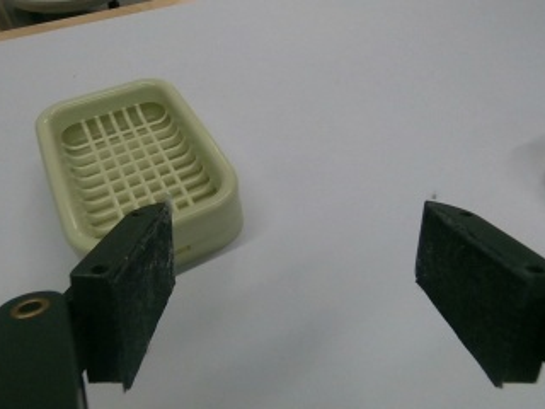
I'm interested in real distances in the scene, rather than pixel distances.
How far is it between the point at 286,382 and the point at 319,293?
0.145 ft

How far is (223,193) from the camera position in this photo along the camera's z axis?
0.586 feet

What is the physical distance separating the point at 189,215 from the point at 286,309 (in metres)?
0.064

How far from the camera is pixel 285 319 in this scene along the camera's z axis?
0.173 m

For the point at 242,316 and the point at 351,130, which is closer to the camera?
the point at 242,316

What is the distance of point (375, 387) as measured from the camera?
15.5cm

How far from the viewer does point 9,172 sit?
0.225 metres

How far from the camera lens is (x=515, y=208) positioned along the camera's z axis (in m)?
0.222

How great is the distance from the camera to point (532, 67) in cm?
32.5

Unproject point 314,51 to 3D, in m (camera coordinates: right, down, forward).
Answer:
(0.036, -0.135, 0.328)

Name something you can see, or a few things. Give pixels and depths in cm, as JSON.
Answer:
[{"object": "soap dish", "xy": [135, 166], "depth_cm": 20.8}]

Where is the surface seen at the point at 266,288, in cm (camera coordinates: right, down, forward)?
(-0.3, 4.2, 18.2)

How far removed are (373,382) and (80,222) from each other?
0.149 m

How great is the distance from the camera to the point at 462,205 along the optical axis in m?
0.222

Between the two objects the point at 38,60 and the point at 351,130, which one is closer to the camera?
the point at 351,130

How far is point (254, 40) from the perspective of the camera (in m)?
0.338

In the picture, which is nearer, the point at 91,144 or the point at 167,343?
the point at 167,343

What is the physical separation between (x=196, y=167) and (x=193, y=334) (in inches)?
3.59
